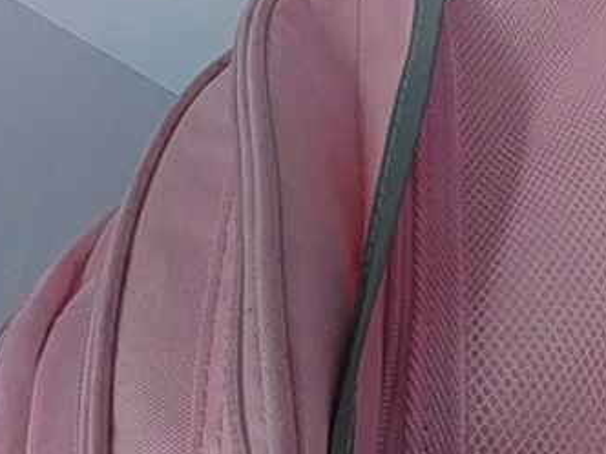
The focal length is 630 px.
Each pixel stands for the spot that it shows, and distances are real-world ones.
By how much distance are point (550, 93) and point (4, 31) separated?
2.455ft

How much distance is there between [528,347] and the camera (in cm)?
15.0

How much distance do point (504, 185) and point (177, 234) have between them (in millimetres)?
96

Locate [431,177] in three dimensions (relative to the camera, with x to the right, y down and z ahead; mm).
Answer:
(36, -14, 174)

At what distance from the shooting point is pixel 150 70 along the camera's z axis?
0.83 metres

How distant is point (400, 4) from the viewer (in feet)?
0.60

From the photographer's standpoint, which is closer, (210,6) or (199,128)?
(199,128)

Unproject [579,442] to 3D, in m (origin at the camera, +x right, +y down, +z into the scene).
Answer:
(0.067, 0.052, 0.137)

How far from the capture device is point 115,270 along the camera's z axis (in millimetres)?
126

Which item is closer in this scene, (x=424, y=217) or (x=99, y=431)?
(x=99, y=431)

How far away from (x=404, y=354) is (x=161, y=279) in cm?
6.3

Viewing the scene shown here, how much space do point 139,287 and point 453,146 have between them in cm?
10.1

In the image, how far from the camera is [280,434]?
89 millimetres

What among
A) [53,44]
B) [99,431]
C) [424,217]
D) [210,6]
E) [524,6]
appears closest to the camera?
[99,431]

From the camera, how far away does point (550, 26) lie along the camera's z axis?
198mm

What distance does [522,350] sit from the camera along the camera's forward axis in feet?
0.49

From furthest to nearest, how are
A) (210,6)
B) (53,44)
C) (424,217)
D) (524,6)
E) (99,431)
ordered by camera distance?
(53,44) > (210,6) > (524,6) > (424,217) > (99,431)

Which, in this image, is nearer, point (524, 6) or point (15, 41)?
point (524, 6)

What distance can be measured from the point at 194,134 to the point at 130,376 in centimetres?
5.7

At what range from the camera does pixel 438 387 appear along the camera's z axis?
5.77 inches

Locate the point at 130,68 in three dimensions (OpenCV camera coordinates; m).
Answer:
(-0.242, -0.222, 0.840)

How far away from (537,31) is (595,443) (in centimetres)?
13.4

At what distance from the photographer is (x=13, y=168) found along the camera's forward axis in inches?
28.48
